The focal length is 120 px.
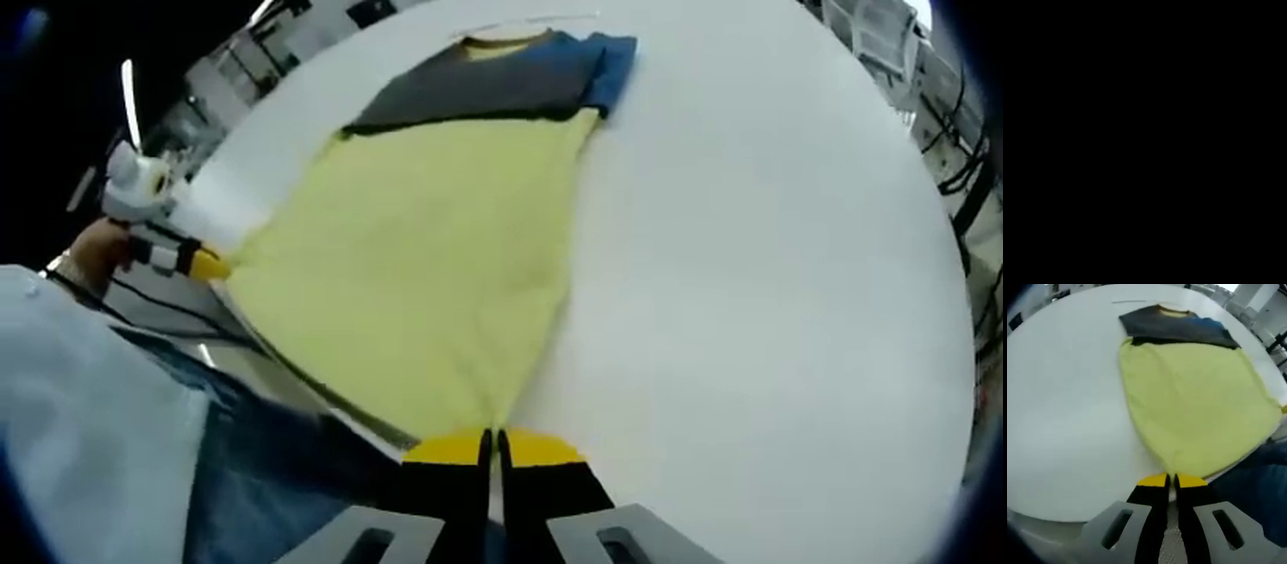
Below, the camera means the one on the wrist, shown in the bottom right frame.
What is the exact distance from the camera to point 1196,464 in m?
0.132

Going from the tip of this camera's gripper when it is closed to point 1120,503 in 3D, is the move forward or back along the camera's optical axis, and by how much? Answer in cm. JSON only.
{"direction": "back", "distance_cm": 5.8}

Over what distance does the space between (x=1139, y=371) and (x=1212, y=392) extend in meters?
0.124

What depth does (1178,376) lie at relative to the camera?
18.2 centimetres

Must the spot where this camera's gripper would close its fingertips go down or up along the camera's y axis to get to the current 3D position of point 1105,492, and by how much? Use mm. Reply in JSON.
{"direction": "down", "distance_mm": 37}

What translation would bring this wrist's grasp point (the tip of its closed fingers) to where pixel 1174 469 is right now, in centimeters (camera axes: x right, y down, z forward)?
(0.8, 0.2, 0.3)

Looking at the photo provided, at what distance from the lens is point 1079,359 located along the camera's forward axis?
0.184 meters

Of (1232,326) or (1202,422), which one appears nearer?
(1202,422)

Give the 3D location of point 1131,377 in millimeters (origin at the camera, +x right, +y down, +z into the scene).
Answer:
(-25, -70, 177)

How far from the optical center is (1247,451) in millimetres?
150

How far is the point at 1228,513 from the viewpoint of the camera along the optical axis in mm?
44

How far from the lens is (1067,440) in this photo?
0.473 ft

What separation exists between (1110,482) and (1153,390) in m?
0.135

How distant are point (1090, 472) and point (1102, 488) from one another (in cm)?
2.6

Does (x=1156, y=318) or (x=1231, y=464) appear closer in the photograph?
(x=1231, y=464)

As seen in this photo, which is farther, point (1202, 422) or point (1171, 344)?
point (1171, 344)

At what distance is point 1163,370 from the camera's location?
183 millimetres

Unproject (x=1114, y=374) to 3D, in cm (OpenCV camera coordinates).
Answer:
(-5.4, -7.6, 17.9)

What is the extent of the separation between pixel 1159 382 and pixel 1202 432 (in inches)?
3.81

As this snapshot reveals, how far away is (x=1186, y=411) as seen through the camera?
165 millimetres

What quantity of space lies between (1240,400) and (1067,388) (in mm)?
309

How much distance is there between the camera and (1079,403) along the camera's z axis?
6.30 inches

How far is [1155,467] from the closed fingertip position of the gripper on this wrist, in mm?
26

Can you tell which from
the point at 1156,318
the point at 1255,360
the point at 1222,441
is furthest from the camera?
the point at 1255,360

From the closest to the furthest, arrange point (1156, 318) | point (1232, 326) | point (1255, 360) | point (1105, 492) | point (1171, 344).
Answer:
1. point (1105, 492)
2. point (1171, 344)
3. point (1156, 318)
4. point (1255, 360)
5. point (1232, 326)

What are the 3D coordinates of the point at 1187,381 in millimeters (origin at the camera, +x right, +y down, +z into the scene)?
(61, -67, 181)

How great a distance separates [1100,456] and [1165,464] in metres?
0.080
